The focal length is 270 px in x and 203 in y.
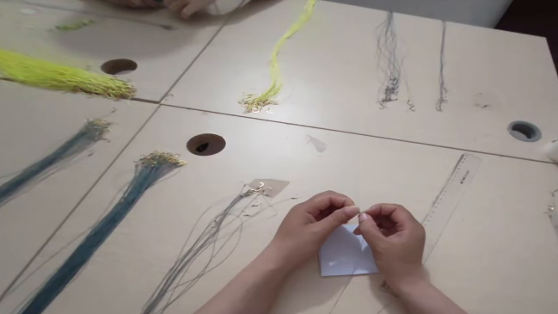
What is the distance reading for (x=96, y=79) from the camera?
1.827 feet

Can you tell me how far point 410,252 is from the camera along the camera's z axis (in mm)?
231

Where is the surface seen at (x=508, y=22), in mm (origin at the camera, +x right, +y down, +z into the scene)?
(1145, -890, 1340)

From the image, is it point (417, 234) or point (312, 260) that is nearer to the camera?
point (417, 234)

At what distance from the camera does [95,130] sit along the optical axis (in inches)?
19.25

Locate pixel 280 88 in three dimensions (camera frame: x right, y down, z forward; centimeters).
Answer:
(1.2, -14.8, 52.6)

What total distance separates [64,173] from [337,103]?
409mm

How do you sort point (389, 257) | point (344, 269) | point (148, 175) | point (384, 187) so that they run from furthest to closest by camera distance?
point (148, 175)
point (384, 187)
point (344, 269)
point (389, 257)

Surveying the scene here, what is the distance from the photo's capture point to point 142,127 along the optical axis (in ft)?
1.60

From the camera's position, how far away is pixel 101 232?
0.37 m

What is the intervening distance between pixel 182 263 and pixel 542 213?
0.49m

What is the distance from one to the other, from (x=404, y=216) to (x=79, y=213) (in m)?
0.39

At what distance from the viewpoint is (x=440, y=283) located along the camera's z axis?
255 mm

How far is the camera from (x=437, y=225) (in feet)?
1.01

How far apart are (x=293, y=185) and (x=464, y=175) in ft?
0.85

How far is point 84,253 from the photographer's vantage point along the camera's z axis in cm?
35.1

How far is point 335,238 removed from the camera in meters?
0.31

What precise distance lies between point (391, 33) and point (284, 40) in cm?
23.5

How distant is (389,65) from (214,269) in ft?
1.84

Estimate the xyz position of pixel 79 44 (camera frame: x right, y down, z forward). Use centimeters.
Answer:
(-31.8, -23.3, 63.1)

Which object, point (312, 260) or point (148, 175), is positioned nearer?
point (312, 260)

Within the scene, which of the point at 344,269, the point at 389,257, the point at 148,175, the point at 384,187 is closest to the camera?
the point at 389,257
